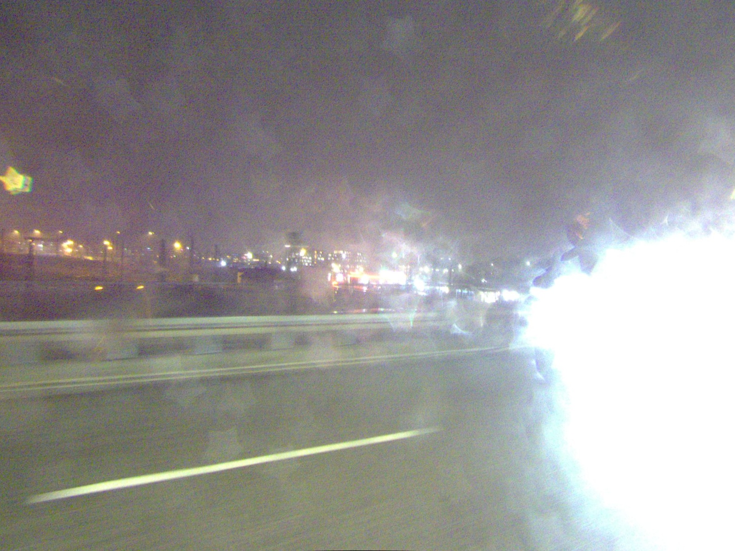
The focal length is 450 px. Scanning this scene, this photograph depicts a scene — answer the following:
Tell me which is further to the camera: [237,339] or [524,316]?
[524,316]

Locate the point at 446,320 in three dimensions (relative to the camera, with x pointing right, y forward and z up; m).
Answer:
(1.77, 10.10, -0.96)

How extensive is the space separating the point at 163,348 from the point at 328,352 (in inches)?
112

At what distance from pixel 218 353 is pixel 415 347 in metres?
3.75

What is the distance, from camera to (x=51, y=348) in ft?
24.5

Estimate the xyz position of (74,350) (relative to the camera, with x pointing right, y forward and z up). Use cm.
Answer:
(-476, 732, -117)

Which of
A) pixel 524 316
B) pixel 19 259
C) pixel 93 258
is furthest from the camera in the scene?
pixel 19 259

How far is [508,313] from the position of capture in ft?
36.0

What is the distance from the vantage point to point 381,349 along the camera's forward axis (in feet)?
28.3

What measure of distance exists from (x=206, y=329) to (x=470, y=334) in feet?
19.4

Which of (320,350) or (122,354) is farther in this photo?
(320,350)

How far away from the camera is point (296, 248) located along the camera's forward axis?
22.4 metres

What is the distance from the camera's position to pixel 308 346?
27.4ft

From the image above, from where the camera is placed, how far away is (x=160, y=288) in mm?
9926

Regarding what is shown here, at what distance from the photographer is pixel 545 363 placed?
25.7ft

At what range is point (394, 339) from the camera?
31.1 ft

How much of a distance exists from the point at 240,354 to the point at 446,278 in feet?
25.4

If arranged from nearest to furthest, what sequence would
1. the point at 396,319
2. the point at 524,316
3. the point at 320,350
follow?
the point at 320,350 → the point at 396,319 → the point at 524,316

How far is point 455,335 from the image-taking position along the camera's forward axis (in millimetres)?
10190

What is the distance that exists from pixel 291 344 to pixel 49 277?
200 inches

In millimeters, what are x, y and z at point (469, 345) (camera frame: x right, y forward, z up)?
(2185, 9657, -1435)

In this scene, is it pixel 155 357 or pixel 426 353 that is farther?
pixel 426 353

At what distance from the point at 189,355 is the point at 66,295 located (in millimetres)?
3816
